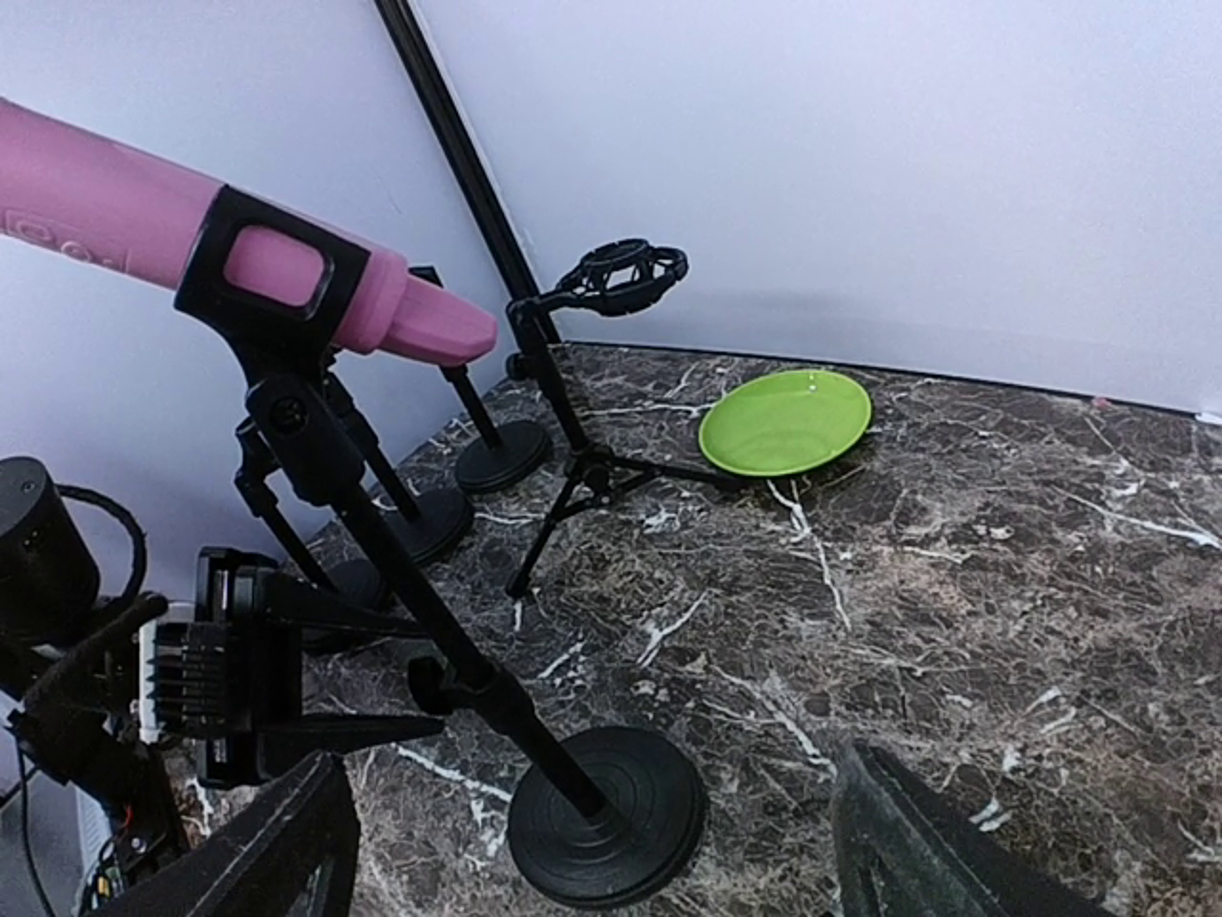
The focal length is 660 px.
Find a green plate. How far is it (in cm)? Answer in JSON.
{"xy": [783, 425], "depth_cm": 55.3}
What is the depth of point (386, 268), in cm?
17.1
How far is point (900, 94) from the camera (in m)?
0.426
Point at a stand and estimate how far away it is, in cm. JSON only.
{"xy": [655, 268], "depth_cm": 47.3}
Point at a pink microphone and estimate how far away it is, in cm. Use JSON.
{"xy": [90, 199], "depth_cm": 12.1}
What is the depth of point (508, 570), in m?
0.543
